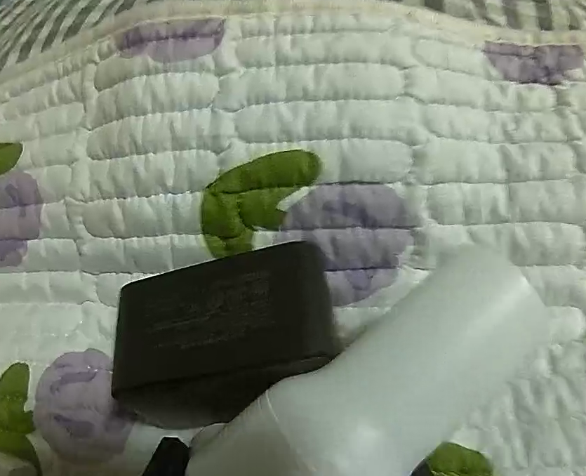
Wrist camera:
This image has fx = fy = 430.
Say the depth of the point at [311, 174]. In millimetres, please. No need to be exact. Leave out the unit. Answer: 142
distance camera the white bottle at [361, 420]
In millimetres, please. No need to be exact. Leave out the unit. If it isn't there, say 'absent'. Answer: 82
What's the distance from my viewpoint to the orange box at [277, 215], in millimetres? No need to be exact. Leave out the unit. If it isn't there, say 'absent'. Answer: absent
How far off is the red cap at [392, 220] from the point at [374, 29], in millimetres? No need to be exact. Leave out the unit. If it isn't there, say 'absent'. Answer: absent
